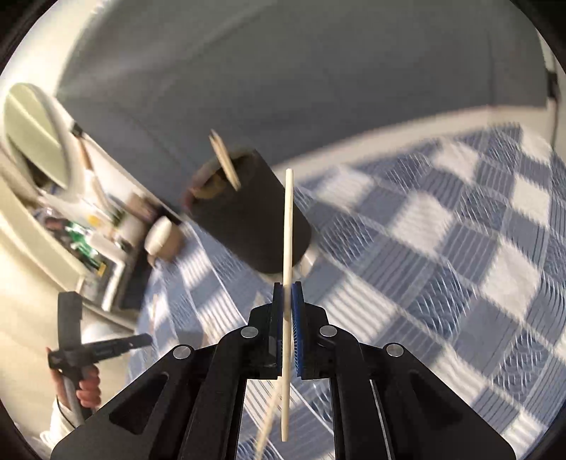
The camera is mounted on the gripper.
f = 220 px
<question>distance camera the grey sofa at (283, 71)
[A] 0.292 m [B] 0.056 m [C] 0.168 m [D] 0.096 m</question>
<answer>A</answer>
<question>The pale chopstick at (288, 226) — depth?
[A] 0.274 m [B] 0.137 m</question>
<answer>B</answer>
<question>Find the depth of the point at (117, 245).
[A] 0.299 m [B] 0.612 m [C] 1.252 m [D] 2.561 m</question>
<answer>B</answer>
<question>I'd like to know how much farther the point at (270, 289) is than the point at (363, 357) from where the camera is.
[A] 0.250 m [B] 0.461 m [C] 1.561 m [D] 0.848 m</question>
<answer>A</answer>
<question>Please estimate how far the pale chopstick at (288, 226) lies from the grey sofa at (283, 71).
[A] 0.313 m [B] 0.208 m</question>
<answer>A</answer>
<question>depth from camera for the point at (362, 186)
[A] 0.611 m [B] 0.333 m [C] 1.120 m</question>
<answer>B</answer>
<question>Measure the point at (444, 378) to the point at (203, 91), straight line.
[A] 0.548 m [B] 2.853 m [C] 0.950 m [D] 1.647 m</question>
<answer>A</answer>
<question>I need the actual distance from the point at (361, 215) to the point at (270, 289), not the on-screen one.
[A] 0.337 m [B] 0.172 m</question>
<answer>B</answer>
